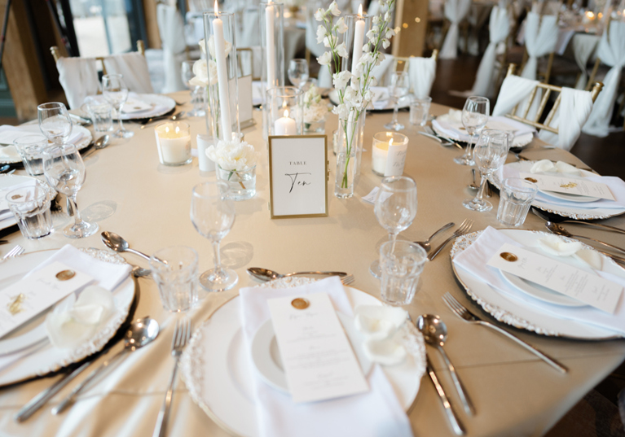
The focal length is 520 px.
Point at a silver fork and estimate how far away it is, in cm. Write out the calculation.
Position in the image: (478, 321)
Edge pixels: (442, 298), (568, 369)
Span in pixels = sqrt((568 - 442)**2 + (369 - 298)**2) = 145 px
True span ~ 20.8 cm
Depth = focal length * true span / span in pixels = 520 * 20.8 / 145 = 74.6 cm
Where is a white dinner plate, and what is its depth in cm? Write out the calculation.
Position in the image: (274, 360)
Edge pixels: (252, 359), (362, 343)
Span in pixels = sqrt((362 - 252)**2 + (359 - 343)**2) = 111 px
True span ~ 13.6 cm
Depth = focal length * true span / span in pixels = 520 * 13.6 / 111 = 63.7 cm
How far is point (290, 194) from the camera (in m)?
0.97
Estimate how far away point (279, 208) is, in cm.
97.6
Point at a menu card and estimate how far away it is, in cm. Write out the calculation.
Position in the image: (314, 349)
Edge pixels: (288, 296), (338, 396)
Span in pixels = sqrt((338 - 288)**2 + (396 - 296)**2) = 112 px
True span ~ 13.8 cm
Depth = focal length * true span / span in pixels = 520 * 13.8 / 112 = 64.1 cm
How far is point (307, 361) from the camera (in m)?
0.63
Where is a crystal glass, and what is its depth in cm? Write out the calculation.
Position in the image: (213, 229)
Edge pixels: (209, 182), (220, 290)
Span in pixels = sqrt((220 - 209)**2 + (290 - 182)**2) = 109 px
True span ~ 16.0 cm
Depth = focal length * true span / span in pixels = 520 * 16.0 / 109 = 76.3 cm
